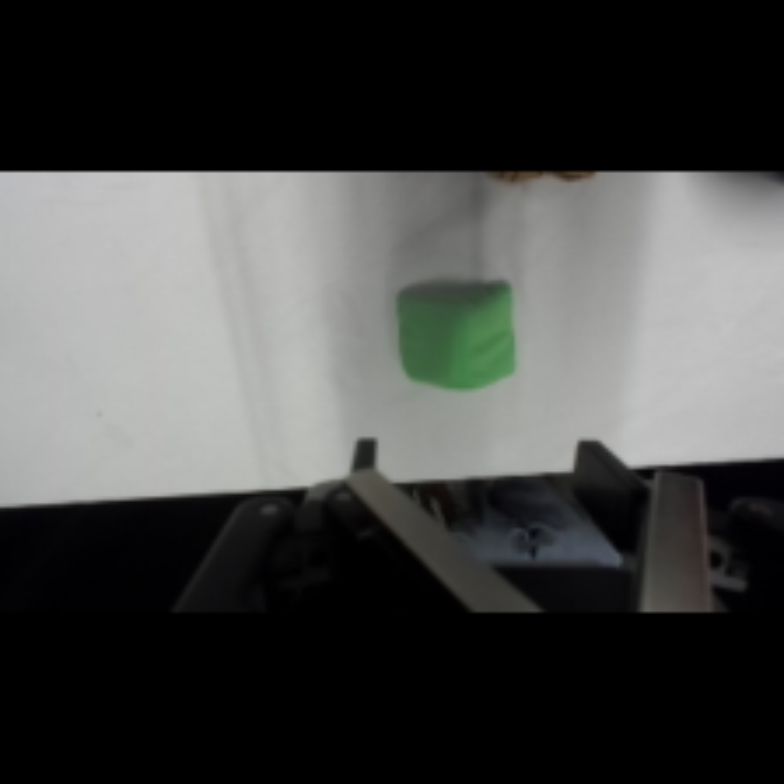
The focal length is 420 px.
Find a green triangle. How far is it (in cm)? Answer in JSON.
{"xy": [456, 334], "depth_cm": 33.8}
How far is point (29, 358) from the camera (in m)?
0.391
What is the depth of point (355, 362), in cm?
39.3
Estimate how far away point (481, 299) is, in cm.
34.6
